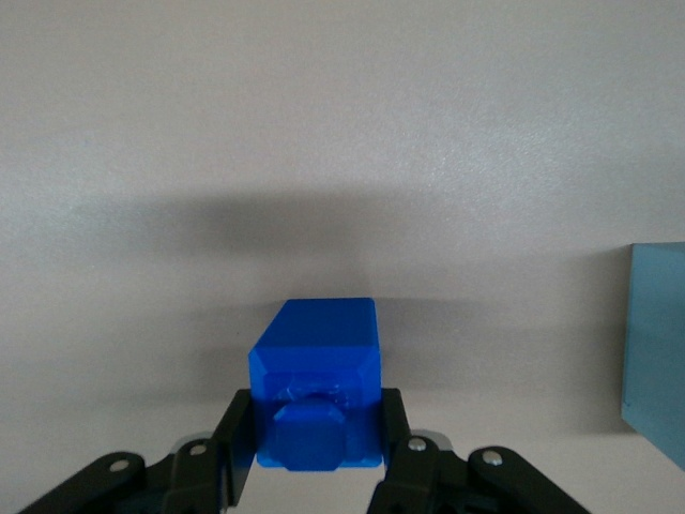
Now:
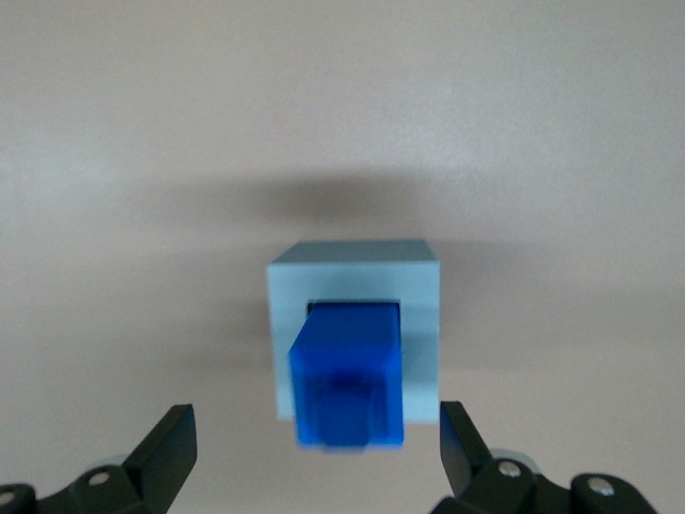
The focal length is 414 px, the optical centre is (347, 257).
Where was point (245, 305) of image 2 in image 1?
[537, 352]
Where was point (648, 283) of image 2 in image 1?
out of view
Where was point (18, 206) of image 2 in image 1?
[181, 212]
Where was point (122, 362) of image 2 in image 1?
hidden
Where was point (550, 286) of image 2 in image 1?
out of view
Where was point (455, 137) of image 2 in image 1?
out of view
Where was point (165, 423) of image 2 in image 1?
on the gripper
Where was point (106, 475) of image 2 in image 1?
on the gripper
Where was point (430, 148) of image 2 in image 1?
out of view
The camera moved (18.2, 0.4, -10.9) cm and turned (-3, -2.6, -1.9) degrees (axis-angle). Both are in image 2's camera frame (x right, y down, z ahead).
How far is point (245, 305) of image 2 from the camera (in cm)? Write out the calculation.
In image 1: (537, 352)
Lens distortion: small
With the camera's turn undone = (537, 352) rotated by (3, 2.6, 1.9) degrees = (555, 338)
Disparity in x = 555 − 245 = 310 px
Pixels from centre = 555 − 347 = 208 px
Depth = (focal length × move right − pixels from centre × move ahead) ÷ disparity = (414 × 18.2 − 208 × (-10.9)) ÷ 310 = (7534.8 − (-2267.2)) ÷ 310 = 9802 ÷ 310 = 31.6 cm
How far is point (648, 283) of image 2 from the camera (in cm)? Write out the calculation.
In image 1: out of view, so can't triangulate
Depth ≈ 28.4 cm
